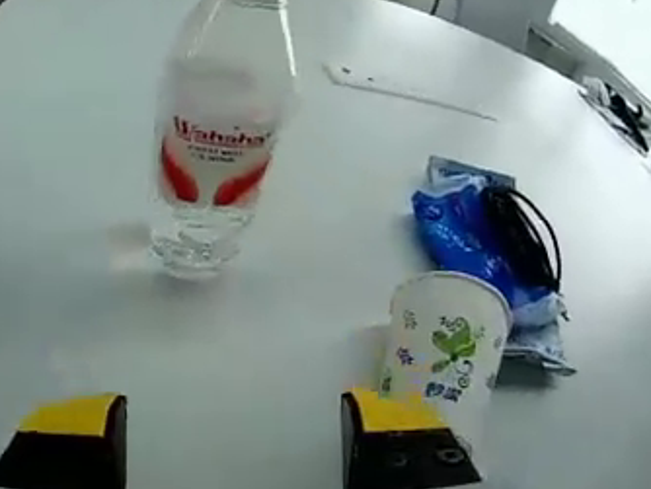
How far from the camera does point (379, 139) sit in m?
0.403

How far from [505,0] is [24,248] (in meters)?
2.012

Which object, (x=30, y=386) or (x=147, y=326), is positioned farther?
(x=147, y=326)

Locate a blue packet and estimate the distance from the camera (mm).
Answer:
(466, 240), 303 mm

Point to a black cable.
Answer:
(527, 240)

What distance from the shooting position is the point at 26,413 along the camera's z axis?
13.8 centimetres

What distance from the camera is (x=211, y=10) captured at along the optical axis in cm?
12.4

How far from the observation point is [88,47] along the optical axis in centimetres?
35.1

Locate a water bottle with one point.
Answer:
(223, 104)

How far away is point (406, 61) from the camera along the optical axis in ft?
2.039

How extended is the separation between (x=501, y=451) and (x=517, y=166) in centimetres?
38.6

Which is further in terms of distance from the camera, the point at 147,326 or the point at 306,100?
the point at 306,100

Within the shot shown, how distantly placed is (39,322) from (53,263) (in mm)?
38

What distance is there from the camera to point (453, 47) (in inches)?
33.31

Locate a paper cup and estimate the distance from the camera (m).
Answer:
(441, 347), 0.183 m

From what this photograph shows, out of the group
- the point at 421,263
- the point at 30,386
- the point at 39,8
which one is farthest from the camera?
the point at 39,8

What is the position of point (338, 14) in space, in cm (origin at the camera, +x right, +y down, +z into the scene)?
(4.3, -43.5, 70.3)

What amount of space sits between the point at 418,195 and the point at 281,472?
222mm

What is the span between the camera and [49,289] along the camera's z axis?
0.182 metres

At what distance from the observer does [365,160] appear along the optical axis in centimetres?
36.8

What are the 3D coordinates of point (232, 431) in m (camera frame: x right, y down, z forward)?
(-0.040, 0.089, 0.177)
